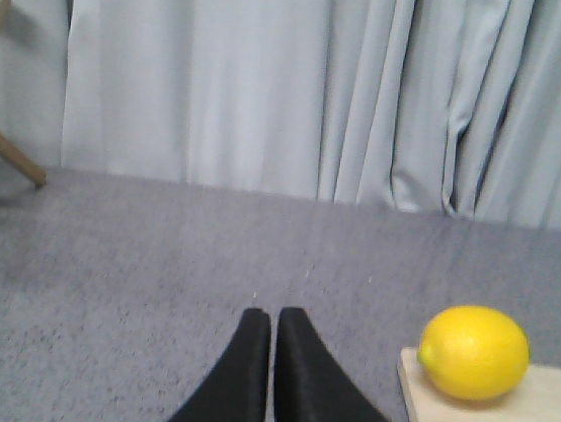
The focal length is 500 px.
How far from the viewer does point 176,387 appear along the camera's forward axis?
15.28 inches

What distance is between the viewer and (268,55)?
646mm

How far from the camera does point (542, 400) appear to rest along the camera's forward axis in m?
0.402

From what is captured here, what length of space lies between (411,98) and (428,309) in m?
0.294

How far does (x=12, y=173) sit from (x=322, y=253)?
43.7cm

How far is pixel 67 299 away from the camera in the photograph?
0.465 meters

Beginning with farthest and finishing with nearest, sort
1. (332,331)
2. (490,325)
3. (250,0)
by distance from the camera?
(250,0) > (332,331) > (490,325)

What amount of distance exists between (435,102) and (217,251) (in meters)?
0.344

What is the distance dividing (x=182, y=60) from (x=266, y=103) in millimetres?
126

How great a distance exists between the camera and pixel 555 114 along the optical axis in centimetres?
69.5

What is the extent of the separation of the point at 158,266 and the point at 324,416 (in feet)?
1.570

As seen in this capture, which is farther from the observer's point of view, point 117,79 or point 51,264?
point 117,79

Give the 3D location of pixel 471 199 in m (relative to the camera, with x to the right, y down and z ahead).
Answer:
(0.277, -0.017, 0.731)

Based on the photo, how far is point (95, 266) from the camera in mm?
517

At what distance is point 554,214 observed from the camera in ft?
2.532

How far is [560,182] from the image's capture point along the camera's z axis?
752 mm

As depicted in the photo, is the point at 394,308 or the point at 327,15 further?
the point at 327,15

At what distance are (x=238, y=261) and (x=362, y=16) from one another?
1.130 ft

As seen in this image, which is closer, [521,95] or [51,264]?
[51,264]

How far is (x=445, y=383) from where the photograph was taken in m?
0.372

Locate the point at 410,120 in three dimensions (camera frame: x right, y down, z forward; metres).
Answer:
(0.178, -0.124, 0.685)

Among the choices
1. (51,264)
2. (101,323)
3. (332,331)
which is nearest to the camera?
(101,323)

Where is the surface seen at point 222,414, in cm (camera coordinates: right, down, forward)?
(-0.8, 2.9, 7.3)
